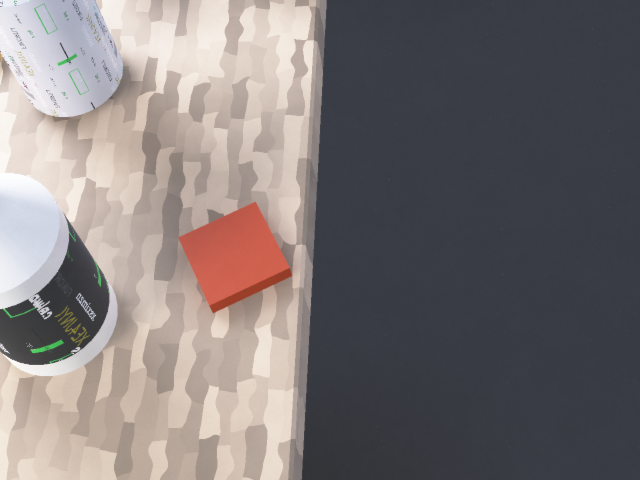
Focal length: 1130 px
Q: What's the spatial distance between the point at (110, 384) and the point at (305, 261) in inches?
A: 5
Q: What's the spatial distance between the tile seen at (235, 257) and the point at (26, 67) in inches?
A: 6
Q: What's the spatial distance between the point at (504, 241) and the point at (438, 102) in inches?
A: 10
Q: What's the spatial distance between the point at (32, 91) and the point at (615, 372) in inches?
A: 37
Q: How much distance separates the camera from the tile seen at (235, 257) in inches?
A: 24
